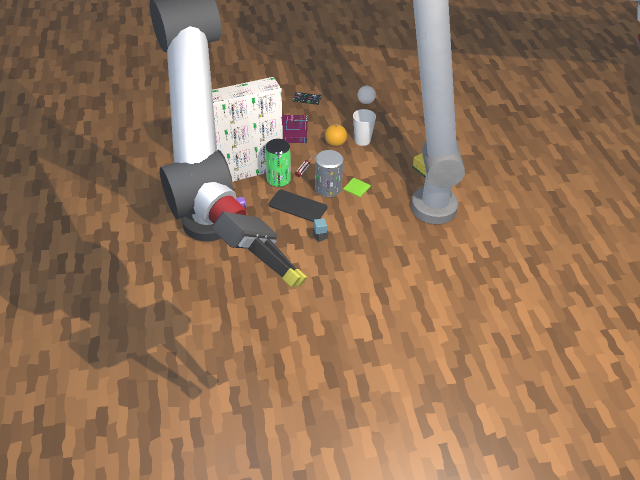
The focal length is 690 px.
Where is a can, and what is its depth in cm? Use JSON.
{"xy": [328, 173], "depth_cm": 182.8}
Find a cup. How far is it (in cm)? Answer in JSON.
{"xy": [363, 126], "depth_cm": 199.3}
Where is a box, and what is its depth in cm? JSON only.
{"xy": [247, 124], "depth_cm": 181.4}
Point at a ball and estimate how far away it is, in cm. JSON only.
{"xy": [366, 94], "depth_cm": 216.0}
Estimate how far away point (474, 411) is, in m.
1.441
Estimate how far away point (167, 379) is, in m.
1.478
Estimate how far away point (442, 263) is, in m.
1.730
